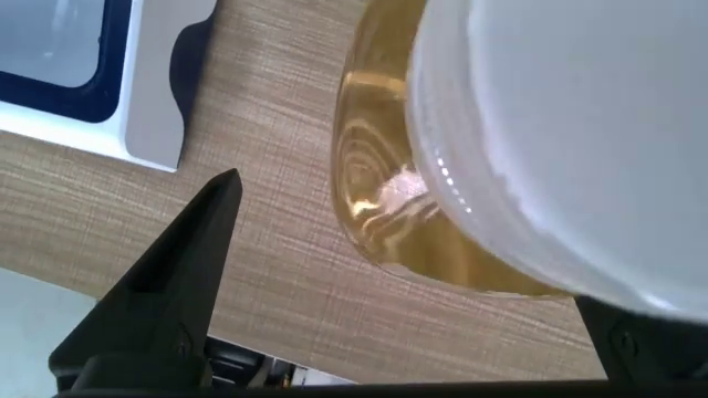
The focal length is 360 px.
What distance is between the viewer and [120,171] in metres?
0.200

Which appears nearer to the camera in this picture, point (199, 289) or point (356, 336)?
point (199, 289)

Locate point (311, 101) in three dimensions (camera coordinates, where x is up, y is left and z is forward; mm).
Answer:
(54, 22, 201)

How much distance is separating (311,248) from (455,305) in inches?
3.53

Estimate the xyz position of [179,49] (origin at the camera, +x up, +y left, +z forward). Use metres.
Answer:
(0.069, 0.080, 0.167)

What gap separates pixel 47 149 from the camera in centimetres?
20.0

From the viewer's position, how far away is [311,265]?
205 mm

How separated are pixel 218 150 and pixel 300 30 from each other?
0.081 metres

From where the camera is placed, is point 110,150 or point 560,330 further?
point 560,330

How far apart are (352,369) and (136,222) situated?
0.148 meters

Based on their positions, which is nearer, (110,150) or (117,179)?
(110,150)

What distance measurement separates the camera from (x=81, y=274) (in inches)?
7.95

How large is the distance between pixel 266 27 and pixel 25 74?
11.0 centimetres

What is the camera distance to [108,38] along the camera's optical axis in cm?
13.8

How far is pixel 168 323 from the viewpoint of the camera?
0.244 feet

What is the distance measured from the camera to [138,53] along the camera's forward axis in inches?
5.58

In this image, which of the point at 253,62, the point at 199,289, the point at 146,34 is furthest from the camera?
the point at 253,62

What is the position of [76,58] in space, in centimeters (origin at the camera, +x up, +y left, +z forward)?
(5.5, 10.8, 14.1)

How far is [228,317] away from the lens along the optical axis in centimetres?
20.5

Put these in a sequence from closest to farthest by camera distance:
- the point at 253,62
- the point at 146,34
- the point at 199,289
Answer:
the point at 199,289, the point at 146,34, the point at 253,62

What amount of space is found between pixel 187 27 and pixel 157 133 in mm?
52

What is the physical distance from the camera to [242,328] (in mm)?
205
